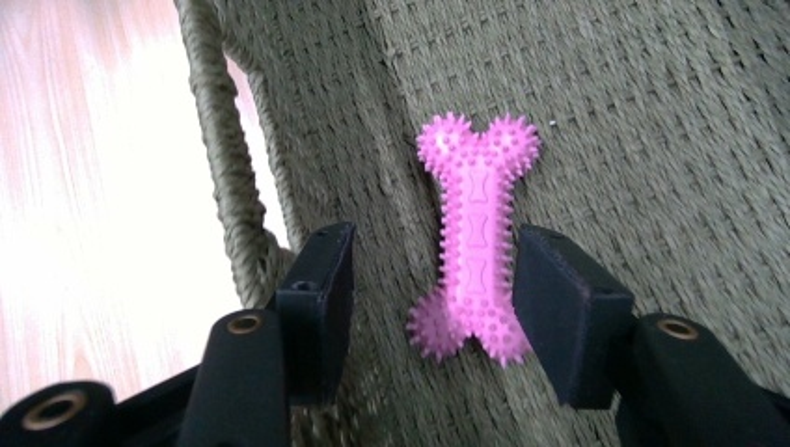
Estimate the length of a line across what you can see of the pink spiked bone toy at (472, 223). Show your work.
Actual size ~ 9.3 cm
Endpoints: (468, 336), (476, 135)
Size in the image = sqrt((476 - 468)**2 + (336 - 135)**2) = 201 px
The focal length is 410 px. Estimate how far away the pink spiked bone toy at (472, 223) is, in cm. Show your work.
Distance from the camera = focal length * actual size / size in the image = 410 * 9.3 / 201 = 19.0 cm
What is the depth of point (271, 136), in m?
0.164
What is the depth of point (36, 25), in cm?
29.2
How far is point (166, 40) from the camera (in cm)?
27.1
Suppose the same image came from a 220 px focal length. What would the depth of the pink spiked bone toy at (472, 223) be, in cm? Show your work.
Distance from the camera = focal length * actual size / size in the image = 220 * 9.3 / 201 = 10.2 cm
